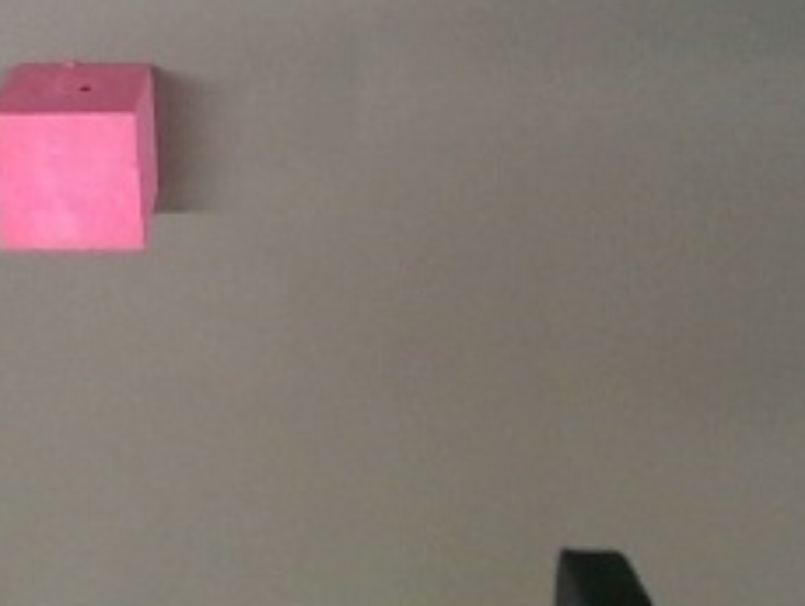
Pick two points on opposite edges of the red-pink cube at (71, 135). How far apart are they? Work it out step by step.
Physical size ≈ 7.8 cm
Opposite edges: (71, 64), (71, 250)
Size in pixels = 250 − 64 = 186 px
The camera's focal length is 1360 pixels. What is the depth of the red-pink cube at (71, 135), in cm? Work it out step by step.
Depth = focal length × physical size / size in pixels = 1360 × 7.8 / 186 = 57.0 cm
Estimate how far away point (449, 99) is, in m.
0.58
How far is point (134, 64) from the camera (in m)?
0.58
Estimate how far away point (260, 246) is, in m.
0.61
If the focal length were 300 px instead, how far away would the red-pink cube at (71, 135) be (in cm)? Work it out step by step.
Depth = focal length × physical size / size in pixels = 300 × 7.8 / 186 = 12.6 cm
